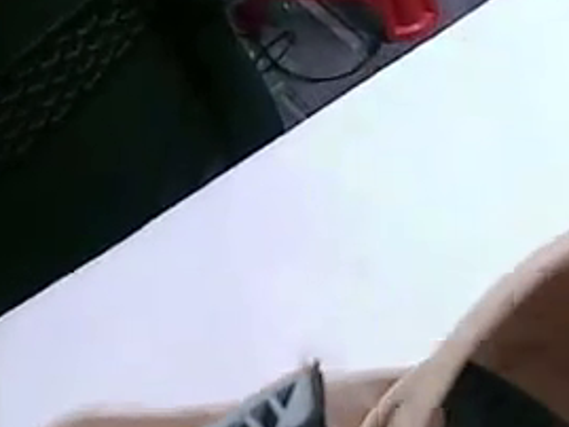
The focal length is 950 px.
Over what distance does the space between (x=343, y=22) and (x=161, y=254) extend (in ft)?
3.802

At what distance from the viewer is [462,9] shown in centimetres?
152.8

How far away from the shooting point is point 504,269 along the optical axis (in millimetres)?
380

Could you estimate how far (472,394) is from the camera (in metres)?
0.122

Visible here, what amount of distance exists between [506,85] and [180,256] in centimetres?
16.8

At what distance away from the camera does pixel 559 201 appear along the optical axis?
0.392 meters

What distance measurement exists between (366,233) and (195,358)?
8.8 cm

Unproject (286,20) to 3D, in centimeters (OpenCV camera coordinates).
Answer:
(0.4, -31.6, 156.6)

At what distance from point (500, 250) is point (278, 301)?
94mm

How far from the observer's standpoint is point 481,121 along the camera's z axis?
1.400ft

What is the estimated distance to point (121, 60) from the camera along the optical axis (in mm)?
709

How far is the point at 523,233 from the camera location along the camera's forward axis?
387mm

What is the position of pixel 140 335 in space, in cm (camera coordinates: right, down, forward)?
(-5.9, 5.0, 40.3)

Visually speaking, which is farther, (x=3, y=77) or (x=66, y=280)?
(x=3, y=77)

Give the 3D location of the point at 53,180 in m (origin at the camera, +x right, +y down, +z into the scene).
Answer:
(-0.171, -0.025, 0.735)

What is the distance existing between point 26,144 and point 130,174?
109 millimetres

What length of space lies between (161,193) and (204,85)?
0.103 metres

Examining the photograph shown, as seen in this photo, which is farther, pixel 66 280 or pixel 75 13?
pixel 75 13

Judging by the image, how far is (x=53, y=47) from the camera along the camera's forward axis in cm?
65.4

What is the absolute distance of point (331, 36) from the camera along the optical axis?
1515mm
